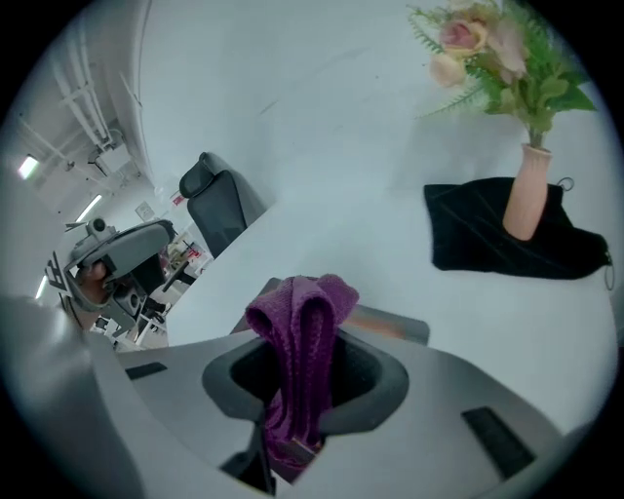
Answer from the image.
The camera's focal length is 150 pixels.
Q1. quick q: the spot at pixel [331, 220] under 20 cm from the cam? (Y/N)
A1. N.

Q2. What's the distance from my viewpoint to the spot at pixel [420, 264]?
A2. About 16.9 cm.

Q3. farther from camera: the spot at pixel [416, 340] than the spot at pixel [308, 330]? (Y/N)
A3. Y.

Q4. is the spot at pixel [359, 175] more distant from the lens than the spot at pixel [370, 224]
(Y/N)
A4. Y.

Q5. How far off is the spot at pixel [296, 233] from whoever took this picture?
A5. About 34.8 cm.

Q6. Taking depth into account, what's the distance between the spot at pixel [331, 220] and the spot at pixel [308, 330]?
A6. About 27.5 cm.

